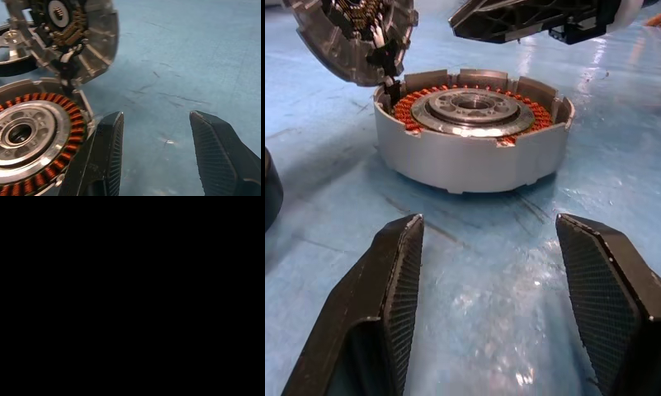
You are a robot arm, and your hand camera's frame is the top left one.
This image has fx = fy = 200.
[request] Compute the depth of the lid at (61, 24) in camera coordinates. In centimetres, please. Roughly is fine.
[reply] 13 centimetres
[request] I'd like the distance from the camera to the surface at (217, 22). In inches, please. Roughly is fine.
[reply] 11 inches
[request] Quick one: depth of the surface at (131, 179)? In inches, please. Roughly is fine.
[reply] 5 inches
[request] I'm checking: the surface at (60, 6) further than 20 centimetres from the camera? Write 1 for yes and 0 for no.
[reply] 0
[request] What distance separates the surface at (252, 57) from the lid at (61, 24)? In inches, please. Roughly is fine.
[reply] 8 inches
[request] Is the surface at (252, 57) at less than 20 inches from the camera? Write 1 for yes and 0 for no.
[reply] 1
